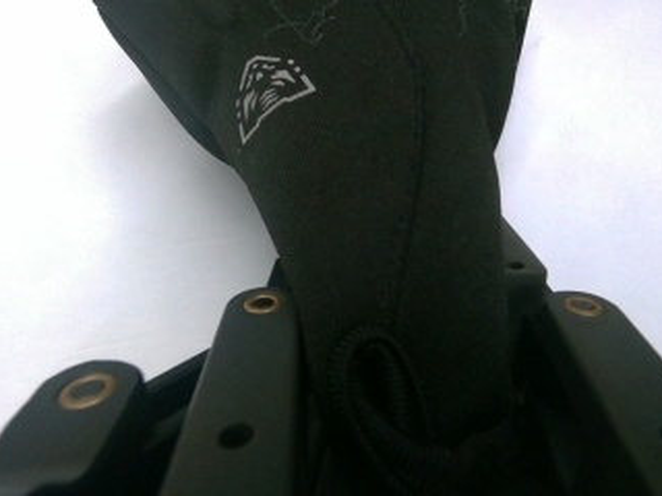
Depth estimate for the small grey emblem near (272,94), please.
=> ~8.0 cm
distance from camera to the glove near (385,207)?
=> ~7.3 cm
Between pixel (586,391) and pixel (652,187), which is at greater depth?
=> pixel (652,187)
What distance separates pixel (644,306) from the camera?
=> ~12.0 cm
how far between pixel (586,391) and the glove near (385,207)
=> ~4.0 cm
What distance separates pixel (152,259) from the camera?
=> ~12.6 cm
